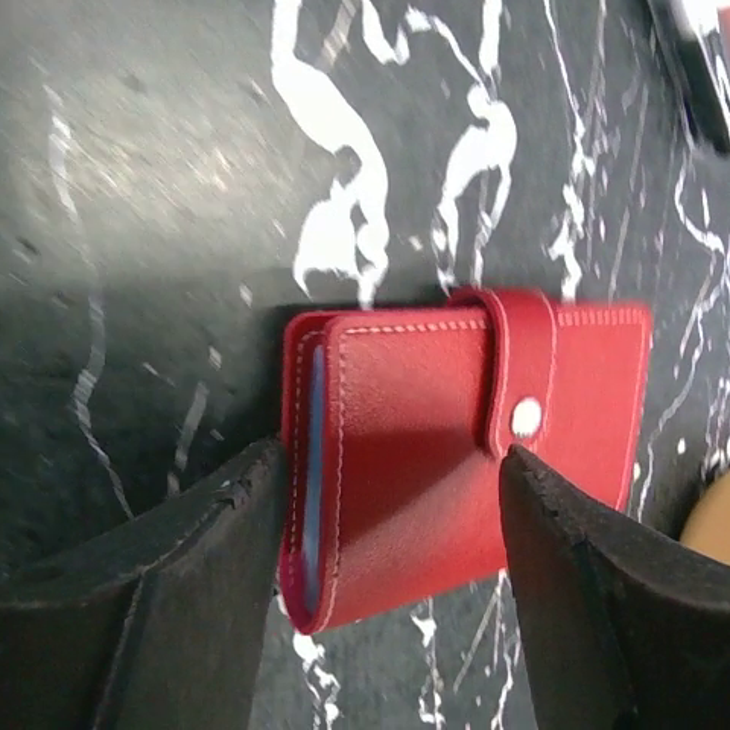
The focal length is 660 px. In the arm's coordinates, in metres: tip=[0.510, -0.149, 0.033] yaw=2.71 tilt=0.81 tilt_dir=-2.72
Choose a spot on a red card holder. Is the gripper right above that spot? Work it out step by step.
Red card holder: at (475, 376)
Where the gripper would land: (388, 449)
Offset right in the image: about 0.021 m
Offset up in the image: about 0.015 m
Image right, in the arm's axes = (cos(yaw), sin(yaw)) = (cos(2.71), sin(2.71)) = (-0.908, 0.418)
Image up, in the arm's axes = (-sin(yaw), cos(yaw)) = (-0.418, -0.908)
Move = offset right * image right + offset up * image up = 0.021 * (-0.908, 0.418) + 0.015 * (-0.418, -0.908) = (-0.025, -0.005) m
Goal = tip + move = (0.510, -0.149) + (-0.025, -0.005) = (0.485, -0.154) m
Distance to move = sqrt((-0.025)^2 + (-0.005)^2) = 0.025 m
Lined up (within 0.02 m)? 0.025 >= 0.02, so no
